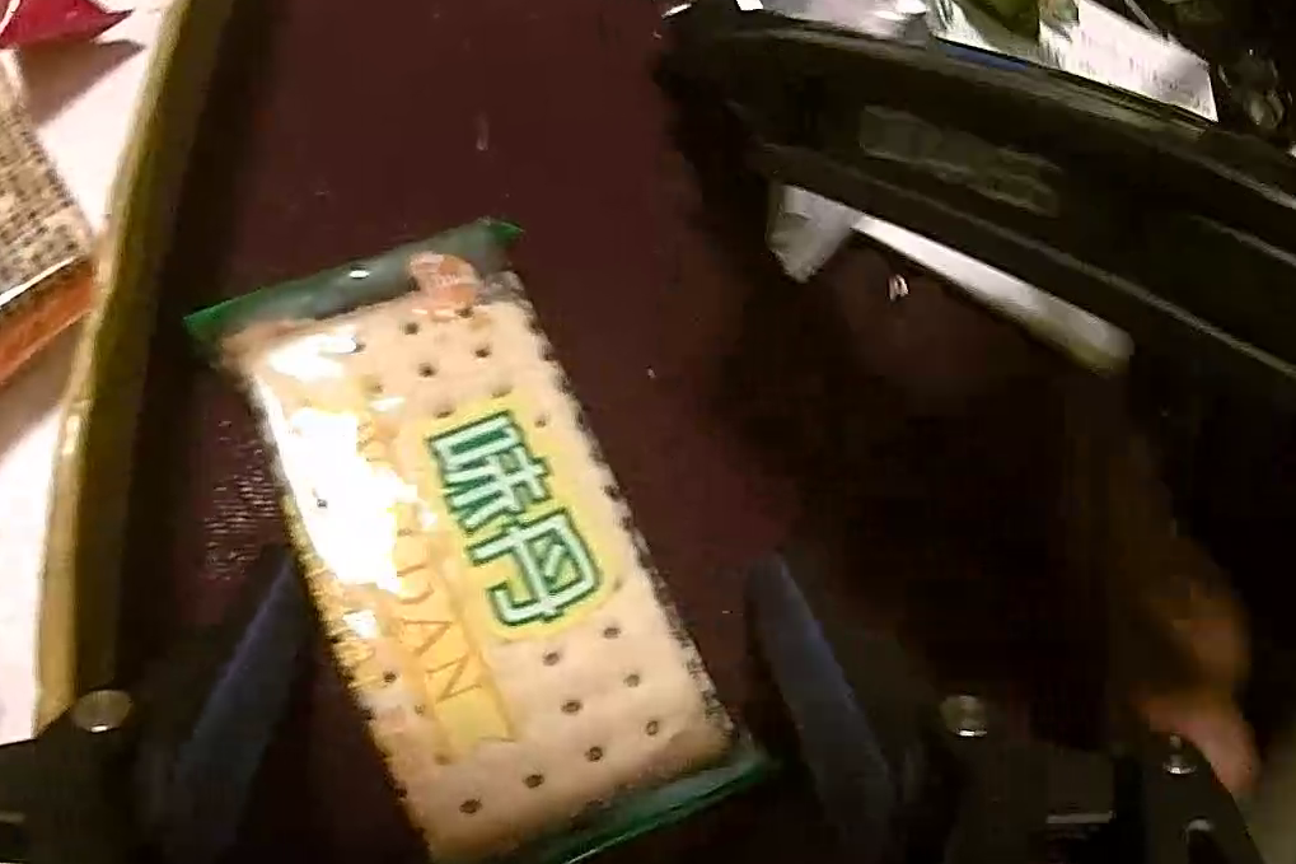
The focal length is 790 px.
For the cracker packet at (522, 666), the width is 5 cm.
